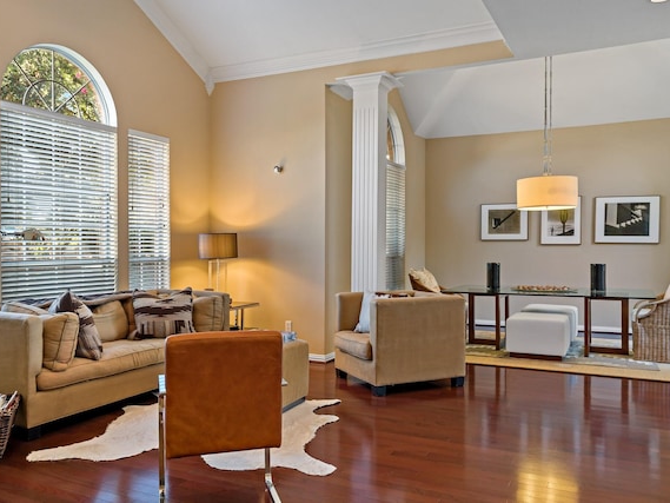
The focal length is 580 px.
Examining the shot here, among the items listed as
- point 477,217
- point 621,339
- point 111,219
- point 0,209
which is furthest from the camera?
point 477,217

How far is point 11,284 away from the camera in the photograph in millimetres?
4515

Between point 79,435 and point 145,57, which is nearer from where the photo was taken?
point 79,435

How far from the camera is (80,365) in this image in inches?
154

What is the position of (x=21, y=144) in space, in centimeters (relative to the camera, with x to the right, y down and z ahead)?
(-246, -84, 459)

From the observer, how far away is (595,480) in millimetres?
3052

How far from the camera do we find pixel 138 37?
18.4ft

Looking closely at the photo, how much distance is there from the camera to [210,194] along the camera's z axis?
6.59m

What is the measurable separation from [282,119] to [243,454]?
3816 millimetres

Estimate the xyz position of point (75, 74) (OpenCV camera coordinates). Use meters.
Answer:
(-2.27, -1.55, 5.11)

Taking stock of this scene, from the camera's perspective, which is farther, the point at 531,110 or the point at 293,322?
the point at 531,110

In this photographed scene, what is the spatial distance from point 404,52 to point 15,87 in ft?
11.1

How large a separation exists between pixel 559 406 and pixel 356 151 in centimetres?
305

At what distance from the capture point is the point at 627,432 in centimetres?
380

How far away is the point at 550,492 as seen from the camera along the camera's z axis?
9.48 ft

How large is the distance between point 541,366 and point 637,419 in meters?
1.63

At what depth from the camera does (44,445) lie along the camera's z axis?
357 centimetres

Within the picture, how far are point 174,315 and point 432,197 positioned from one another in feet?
16.5

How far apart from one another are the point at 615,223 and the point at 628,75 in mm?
1878

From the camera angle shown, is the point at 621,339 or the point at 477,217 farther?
the point at 477,217

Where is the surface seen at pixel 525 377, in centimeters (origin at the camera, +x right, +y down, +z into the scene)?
(175, 115, 532)

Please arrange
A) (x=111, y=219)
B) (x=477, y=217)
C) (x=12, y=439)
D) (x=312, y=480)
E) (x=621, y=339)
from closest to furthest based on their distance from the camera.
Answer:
1. (x=312, y=480)
2. (x=12, y=439)
3. (x=111, y=219)
4. (x=621, y=339)
5. (x=477, y=217)

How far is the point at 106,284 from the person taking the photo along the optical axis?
537cm
